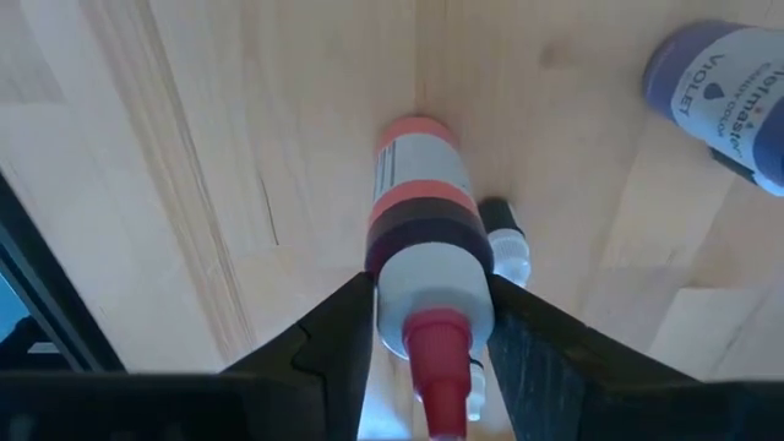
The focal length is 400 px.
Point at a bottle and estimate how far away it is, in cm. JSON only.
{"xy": [429, 257], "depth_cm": 9.0}
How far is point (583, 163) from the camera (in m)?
0.167
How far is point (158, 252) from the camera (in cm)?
20.1
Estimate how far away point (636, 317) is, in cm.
21.9
